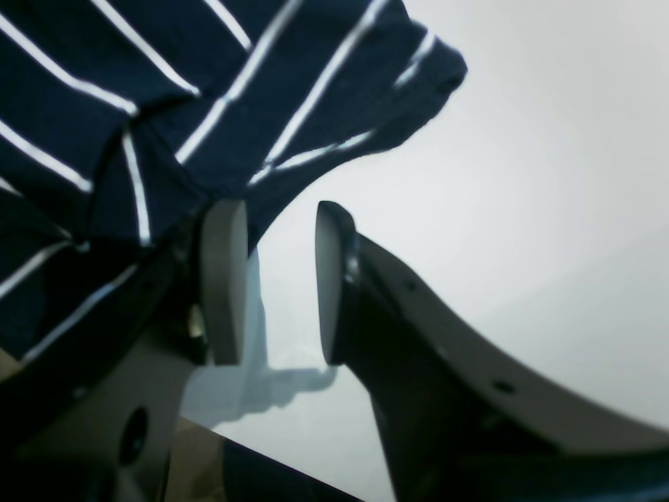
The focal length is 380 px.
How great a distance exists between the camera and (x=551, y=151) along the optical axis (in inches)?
8.25

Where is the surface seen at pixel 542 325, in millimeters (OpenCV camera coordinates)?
(124, 45, 241)

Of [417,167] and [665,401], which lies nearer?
[417,167]

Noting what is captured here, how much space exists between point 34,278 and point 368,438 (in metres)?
0.185

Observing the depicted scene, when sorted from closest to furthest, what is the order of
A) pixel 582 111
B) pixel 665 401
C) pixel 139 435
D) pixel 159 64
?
pixel 139 435 < pixel 159 64 < pixel 582 111 < pixel 665 401

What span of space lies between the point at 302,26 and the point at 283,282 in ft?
0.352

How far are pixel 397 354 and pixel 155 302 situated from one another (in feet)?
0.156

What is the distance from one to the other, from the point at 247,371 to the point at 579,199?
202 mm

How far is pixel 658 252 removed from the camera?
0.258 m

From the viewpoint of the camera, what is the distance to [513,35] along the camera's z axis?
0.185 m

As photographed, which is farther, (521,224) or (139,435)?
(521,224)

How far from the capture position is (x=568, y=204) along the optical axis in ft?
0.731

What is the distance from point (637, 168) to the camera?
0.233 metres

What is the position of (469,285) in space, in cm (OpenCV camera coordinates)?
(7.2, 1.9, 21.5)

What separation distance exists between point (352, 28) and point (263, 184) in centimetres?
7.2

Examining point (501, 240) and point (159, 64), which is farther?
point (501, 240)

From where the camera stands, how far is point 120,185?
0.474 ft

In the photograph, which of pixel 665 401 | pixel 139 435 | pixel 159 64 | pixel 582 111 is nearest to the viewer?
pixel 139 435

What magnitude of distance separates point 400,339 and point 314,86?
0.123m

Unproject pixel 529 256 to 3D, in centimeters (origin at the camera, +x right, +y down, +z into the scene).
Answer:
(10.8, 0.3, 22.3)

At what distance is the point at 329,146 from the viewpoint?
0.549 ft

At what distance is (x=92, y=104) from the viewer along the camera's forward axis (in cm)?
13.4

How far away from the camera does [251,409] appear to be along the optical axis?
19.1 centimetres
